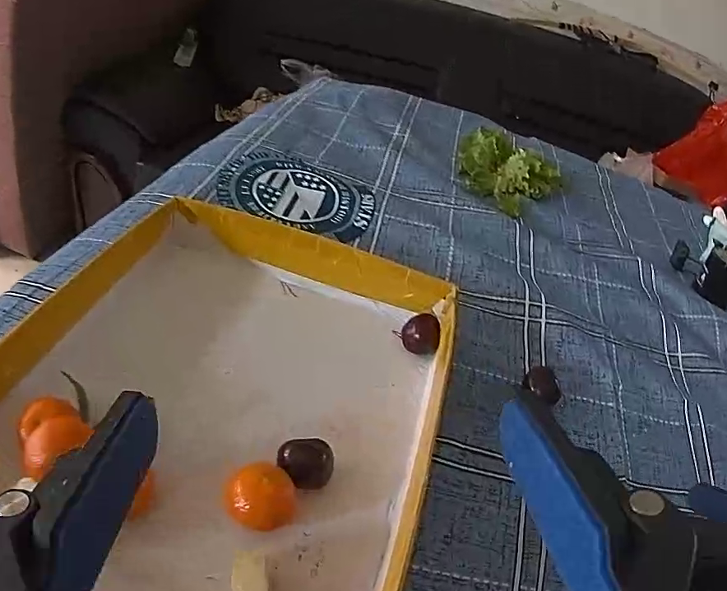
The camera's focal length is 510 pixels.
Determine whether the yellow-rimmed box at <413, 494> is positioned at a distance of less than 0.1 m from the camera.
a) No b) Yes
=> a
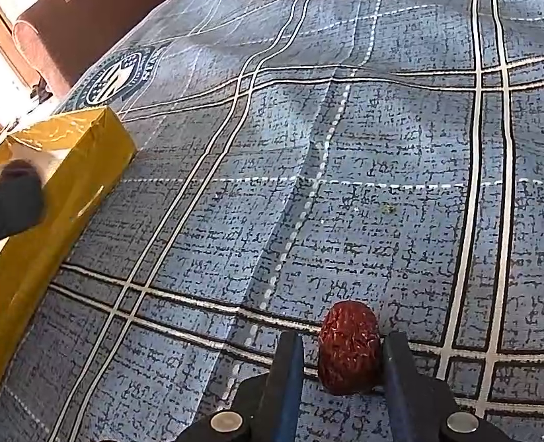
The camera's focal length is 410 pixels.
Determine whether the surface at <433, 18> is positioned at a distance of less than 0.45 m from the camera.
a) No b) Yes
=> b
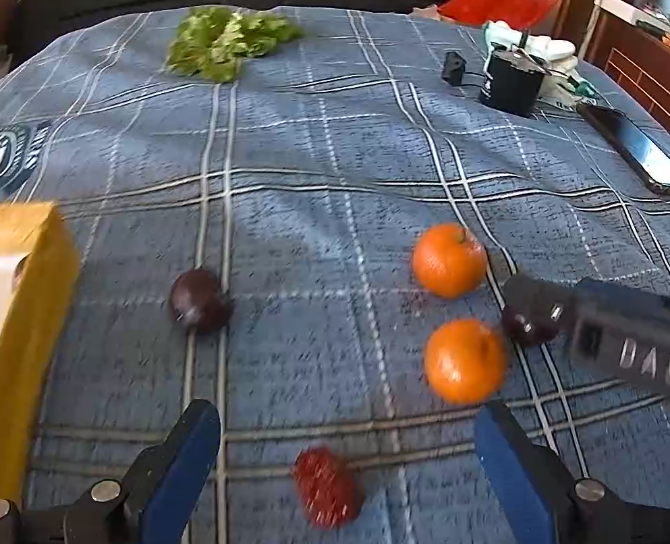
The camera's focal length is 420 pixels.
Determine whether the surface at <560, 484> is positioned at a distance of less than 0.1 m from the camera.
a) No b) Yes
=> b
